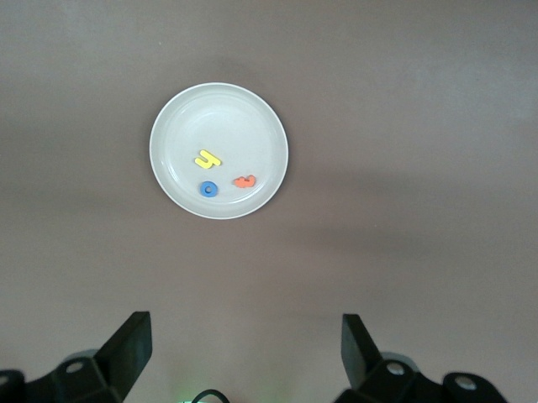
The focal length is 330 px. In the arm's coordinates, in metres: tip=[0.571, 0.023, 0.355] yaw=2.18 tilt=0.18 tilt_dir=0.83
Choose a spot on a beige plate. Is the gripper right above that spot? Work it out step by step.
Beige plate: pixel (219, 110)
Spot straight below the gripper: (251, 175)
Offset right in the image ~ -0.043 m
Offset up in the image ~ 0.098 m
Image right, in the arm's axes = (cos(yaw), sin(yaw)) = (cos(2.18), sin(2.18)) = (-0.572, 0.820)
Image up, in the arm's axes = (-sin(yaw), cos(yaw)) = (-0.820, -0.572)
Move = offset right * image right + offset up * image up = -0.043 * (-0.572, 0.820) + 0.098 * (-0.820, -0.572) = (-0.056, -0.091) m
Target = tip + move = (0.571, 0.023) + (-0.056, -0.091) = (0.515, -0.068) m
Length of the move = sqrt((-0.056)**2 + (-0.091)**2) = 0.107 m
Lined up (within 0.02 m)? 0.107 >= 0.02, so no
